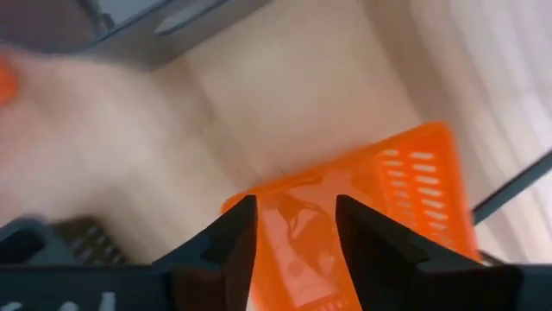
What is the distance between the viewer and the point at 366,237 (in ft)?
0.27

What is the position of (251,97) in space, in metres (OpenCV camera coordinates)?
(-0.014, -0.037, 0.174)

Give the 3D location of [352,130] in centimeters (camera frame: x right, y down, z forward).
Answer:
(5.2, -1.7, 18.7)

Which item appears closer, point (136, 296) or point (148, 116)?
point (136, 296)

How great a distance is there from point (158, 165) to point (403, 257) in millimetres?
148

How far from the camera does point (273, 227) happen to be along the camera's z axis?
0.590 feet

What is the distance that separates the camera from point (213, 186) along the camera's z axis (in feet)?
0.58

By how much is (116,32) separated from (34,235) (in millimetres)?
113

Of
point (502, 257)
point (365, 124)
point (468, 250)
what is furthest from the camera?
point (502, 257)

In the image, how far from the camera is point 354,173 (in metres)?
0.18

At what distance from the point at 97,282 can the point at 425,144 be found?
0.16 meters

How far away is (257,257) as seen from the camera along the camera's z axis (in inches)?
7.07

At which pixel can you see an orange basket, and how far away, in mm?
[388,190], 180 mm

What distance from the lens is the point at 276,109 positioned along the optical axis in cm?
17.8

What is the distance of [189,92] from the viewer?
168 millimetres

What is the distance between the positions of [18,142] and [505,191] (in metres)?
0.33

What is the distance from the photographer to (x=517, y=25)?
0.20m

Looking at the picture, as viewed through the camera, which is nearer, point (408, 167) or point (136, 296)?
point (136, 296)
